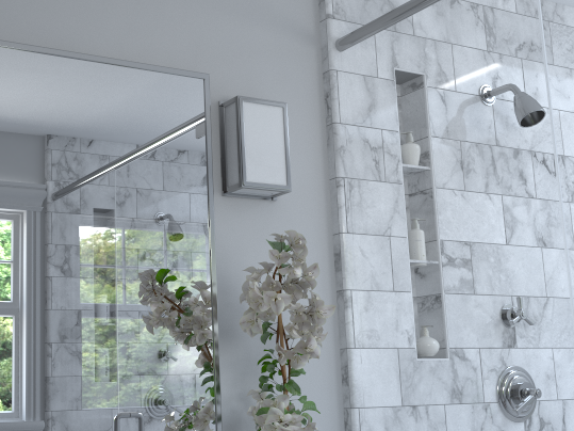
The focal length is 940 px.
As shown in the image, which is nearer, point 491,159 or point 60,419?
point 60,419

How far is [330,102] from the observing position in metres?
2.79

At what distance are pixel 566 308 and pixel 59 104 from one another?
3.80m

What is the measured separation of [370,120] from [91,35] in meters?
4.29

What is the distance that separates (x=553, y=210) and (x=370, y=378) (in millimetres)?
1461

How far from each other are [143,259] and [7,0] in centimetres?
73

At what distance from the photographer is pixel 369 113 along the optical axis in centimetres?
658

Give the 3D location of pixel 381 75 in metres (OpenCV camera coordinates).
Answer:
(0.65, -0.98, 6.69)

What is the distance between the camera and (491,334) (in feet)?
17.6

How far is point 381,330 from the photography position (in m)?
5.66

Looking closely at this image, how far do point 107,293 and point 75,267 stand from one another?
0.10 metres

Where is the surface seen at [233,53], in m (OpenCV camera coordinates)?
(-0.15, -0.45, 2.65)

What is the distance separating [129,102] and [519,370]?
3.40 meters

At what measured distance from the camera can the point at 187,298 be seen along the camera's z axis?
2396mm

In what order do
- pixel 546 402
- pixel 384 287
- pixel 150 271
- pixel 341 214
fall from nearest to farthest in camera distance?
pixel 150 271, pixel 341 214, pixel 546 402, pixel 384 287

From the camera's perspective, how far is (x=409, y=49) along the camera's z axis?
22.0 ft

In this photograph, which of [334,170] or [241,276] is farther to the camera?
[334,170]

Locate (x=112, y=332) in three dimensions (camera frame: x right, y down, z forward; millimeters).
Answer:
(-421, 282, 2256)

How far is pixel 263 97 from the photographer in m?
2.69

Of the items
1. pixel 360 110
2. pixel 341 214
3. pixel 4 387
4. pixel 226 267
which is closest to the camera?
pixel 4 387

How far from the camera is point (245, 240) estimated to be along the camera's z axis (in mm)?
2563

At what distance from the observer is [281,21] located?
9.10 ft

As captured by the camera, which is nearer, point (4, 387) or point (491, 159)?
point (4, 387)
